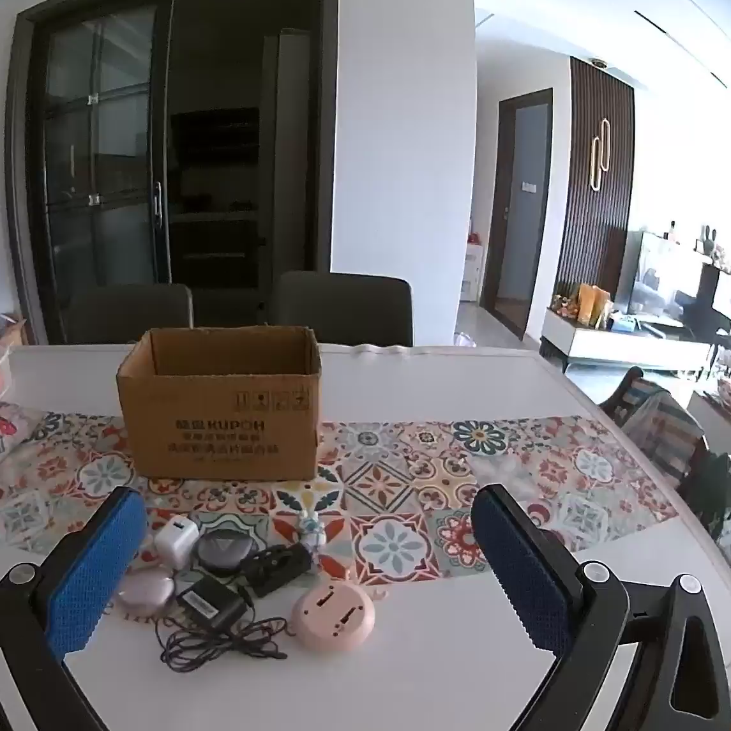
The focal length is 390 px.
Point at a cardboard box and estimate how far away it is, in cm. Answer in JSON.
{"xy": [221, 404], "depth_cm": 43.0}
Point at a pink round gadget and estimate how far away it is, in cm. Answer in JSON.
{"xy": [334, 617], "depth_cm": 29.2}
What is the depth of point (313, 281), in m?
1.023
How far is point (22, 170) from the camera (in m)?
1.373
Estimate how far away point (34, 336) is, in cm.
173.9
